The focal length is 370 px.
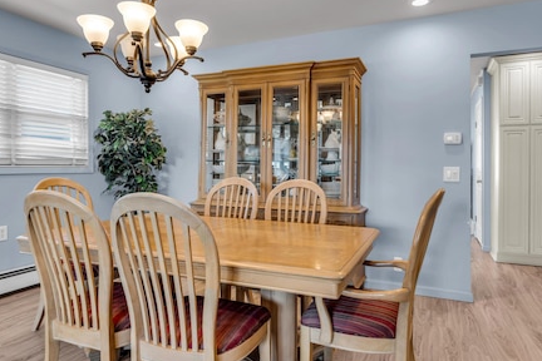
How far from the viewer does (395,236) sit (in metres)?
3.32

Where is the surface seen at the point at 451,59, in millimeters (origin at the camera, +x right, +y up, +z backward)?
(1522, 1024, -3105)

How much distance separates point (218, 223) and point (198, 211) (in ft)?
3.68

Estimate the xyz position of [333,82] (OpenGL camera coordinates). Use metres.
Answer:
(0.54, 0.86, -3.21)

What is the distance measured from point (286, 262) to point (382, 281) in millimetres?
2250

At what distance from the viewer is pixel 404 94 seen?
3270 mm

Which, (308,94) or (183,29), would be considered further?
(308,94)

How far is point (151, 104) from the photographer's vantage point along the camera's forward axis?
4.40 meters

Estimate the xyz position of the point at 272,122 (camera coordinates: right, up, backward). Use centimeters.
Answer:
(2, 54, -342)

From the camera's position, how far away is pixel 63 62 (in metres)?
3.60

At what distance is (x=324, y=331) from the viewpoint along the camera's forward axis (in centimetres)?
157

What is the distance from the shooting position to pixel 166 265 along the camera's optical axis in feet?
4.69

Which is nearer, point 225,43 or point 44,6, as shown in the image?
point 44,6

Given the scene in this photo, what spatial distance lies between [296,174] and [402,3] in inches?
64.7

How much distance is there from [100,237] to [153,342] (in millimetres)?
459

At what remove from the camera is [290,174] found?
136 inches

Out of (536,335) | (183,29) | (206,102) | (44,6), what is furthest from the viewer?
(206,102)

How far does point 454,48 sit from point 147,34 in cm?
249

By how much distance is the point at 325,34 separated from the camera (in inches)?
140

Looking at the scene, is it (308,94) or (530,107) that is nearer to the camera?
(308,94)

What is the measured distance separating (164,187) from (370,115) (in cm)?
247

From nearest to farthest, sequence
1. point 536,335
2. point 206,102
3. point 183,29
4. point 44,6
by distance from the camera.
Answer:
point 183,29 → point 536,335 → point 44,6 → point 206,102

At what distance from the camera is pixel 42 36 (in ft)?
11.1
